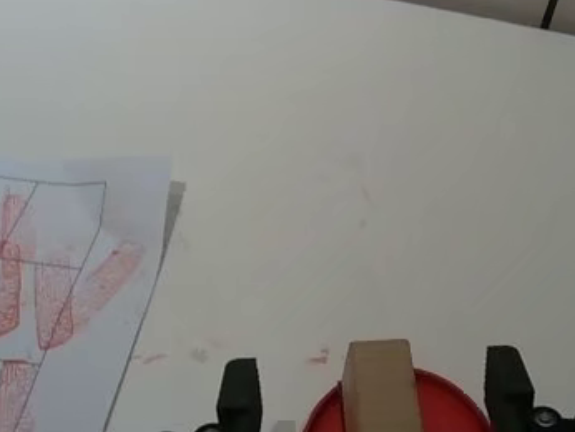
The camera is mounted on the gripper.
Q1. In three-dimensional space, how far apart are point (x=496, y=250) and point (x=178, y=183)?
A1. Just about 13.4 centimeters.

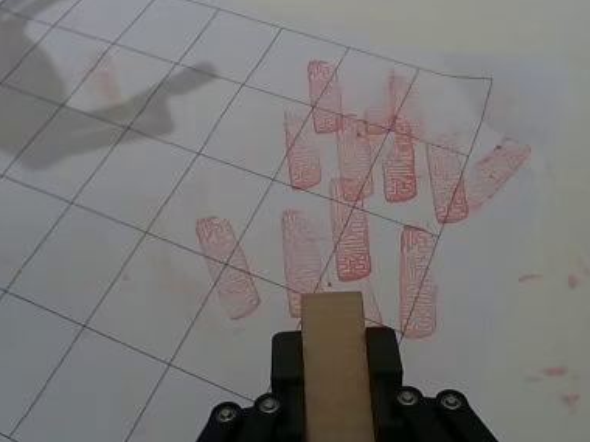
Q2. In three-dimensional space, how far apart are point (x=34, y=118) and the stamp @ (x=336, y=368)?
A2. Just about 16.9 centimeters.

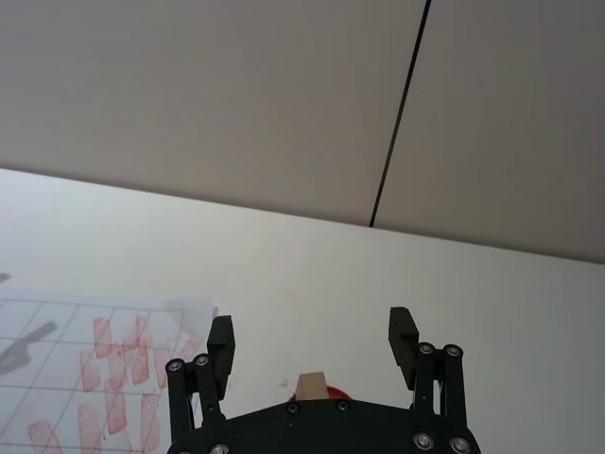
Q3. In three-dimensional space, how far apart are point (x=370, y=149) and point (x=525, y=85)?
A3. Just about 16.8 centimeters.

